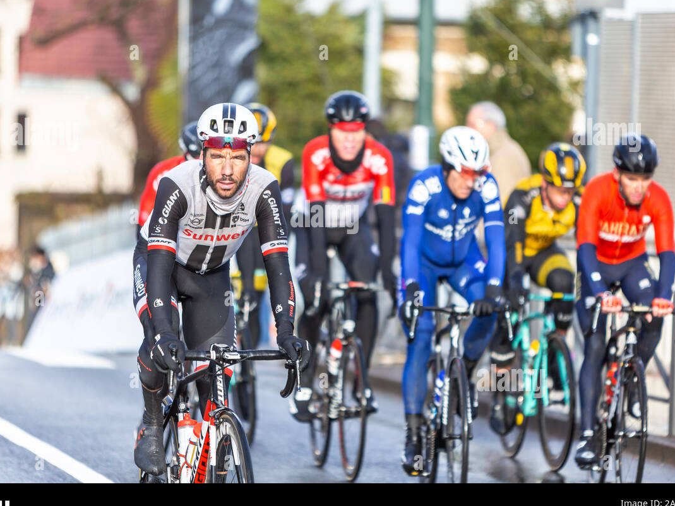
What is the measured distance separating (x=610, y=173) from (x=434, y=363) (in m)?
1.53

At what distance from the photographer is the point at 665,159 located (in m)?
28.1

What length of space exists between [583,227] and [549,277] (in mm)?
2412

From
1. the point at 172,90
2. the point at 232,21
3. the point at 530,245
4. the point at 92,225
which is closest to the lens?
the point at 530,245

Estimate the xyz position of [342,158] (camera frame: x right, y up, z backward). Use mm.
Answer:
(33, 608, -18343)

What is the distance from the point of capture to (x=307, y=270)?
18.6m

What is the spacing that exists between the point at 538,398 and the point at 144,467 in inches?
224

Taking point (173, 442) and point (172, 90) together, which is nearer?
point (173, 442)

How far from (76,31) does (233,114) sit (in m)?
56.8

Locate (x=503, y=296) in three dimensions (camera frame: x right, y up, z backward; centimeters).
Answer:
(97, -26, -1663)

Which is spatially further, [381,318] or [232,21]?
[232,21]

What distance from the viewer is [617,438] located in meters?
16.0

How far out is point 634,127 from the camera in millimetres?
27995

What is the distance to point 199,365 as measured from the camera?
1318cm

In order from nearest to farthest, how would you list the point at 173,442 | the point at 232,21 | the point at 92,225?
1. the point at 173,442
2. the point at 232,21
3. the point at 92,225

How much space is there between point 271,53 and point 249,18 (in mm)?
30951

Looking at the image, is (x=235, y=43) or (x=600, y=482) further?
(x=235, y=43)

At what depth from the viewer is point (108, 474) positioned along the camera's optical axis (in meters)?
16.8

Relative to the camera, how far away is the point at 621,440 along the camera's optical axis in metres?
15.9

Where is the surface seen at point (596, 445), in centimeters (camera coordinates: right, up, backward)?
(150, -111, -1649)

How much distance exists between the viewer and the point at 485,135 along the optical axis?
2410 centimetres

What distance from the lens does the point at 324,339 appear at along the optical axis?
18767 millimetres

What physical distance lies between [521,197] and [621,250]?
5.21ft
